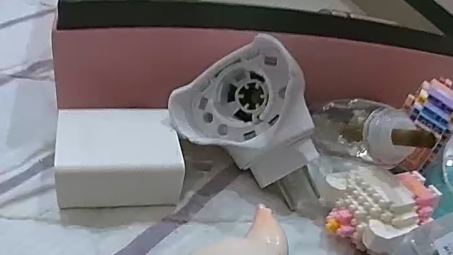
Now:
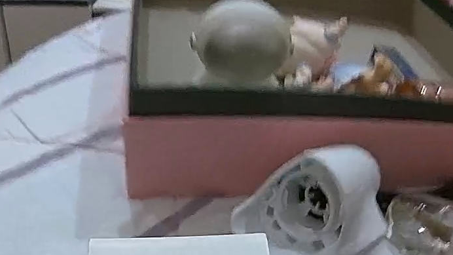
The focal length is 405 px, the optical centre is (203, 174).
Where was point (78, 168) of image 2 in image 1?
[15, 92]
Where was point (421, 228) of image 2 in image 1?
[338, 131]
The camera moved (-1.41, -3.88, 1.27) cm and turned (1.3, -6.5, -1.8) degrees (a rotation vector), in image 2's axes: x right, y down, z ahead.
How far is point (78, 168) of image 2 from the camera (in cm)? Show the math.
Match in image 1: (15, 92)
Lens distortion: too large to triangulate
Estimated depth ≈ 19.3 cm
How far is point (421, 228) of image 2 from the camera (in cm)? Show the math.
Match in image 1: (338, 131)
Lens distortion: too large to triangulate
Estimated depth ≈ 16.5 cm
